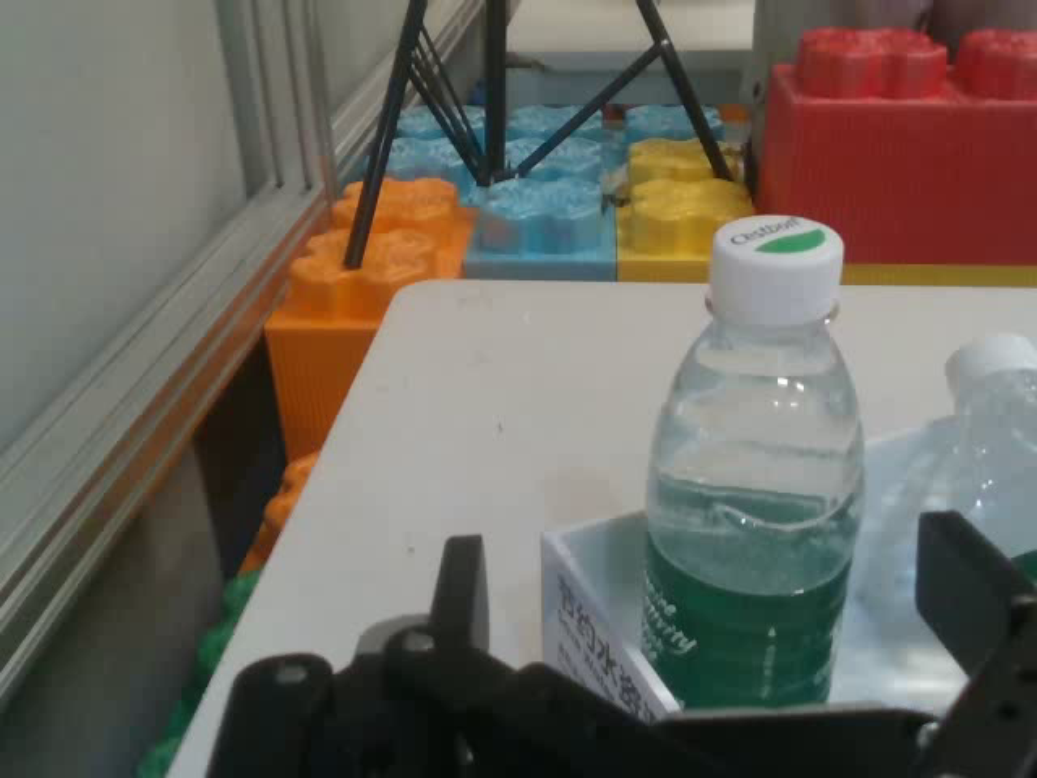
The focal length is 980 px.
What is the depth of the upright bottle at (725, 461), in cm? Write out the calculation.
Actual span ≈ 5.7 cm
Endpoints: (650, 456), (863, 471)
Span in the image = √((863 − 650)² + (471 − 456)²) = 214 px
Depth = focal length × actual span / span in the image = 980 × 5.7 / 214 = 26.1 cm
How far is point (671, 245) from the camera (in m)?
0.936
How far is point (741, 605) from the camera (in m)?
0.264
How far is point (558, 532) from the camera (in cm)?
31.4
